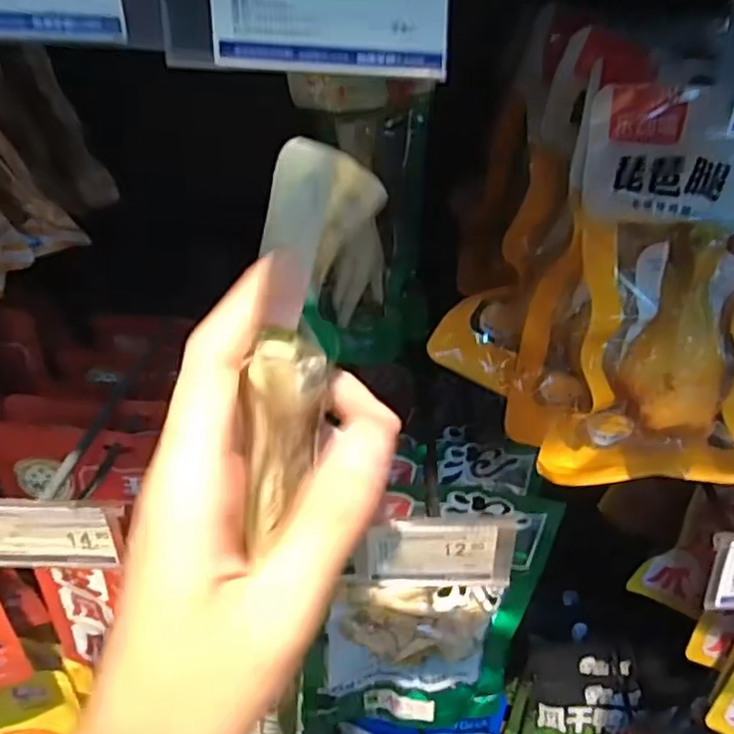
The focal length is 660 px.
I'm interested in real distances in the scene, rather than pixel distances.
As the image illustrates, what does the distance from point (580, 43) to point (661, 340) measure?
141 mm

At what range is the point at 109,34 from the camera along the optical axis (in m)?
0.207

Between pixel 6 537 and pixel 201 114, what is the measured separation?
1.234ft

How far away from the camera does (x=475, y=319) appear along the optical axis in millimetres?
388

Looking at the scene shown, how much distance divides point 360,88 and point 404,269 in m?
0.115

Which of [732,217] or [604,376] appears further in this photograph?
[604,376]

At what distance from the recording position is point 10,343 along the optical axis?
572mm

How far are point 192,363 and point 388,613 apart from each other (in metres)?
0.321

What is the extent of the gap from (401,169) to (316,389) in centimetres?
22.4

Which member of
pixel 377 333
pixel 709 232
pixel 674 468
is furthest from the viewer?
pixel 377 333

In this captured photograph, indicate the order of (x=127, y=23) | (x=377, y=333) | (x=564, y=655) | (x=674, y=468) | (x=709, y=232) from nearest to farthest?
(x=127, y=23) → (x=709, y=232) → (x=674, y=468) → (x=377, y=333) → (x=564, y=655)

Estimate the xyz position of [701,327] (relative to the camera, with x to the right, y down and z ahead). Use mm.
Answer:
(151, -18, 281)

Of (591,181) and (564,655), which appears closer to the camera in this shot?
(591,181)

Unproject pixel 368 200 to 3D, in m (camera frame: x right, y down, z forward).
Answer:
(0.002, -0.054, 0.222)

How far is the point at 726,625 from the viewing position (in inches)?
20.93

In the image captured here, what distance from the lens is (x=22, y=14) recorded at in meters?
0.207

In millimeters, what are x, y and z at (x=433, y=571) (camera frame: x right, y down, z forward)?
(36, 107, 337)

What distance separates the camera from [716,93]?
7.86 inches

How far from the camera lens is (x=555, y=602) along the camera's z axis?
735mm

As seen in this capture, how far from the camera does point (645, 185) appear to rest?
0.893 ft

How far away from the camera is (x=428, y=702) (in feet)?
1.644

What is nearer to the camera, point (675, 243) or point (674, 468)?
point (675, 243)
